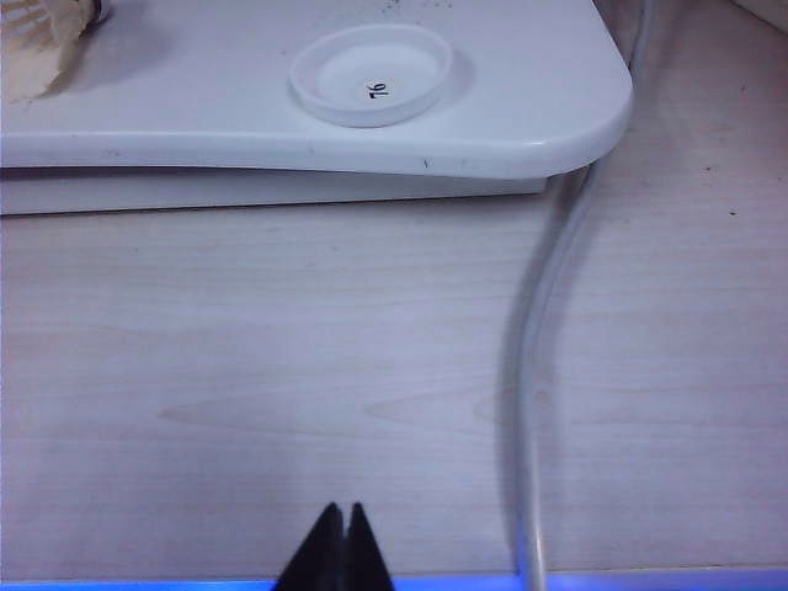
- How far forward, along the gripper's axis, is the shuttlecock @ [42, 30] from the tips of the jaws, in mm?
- About 222 mm.
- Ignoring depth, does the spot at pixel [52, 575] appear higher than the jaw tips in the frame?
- No.
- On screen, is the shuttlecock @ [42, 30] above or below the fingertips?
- Above.
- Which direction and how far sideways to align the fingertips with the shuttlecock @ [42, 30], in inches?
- 6.4 in to the left.
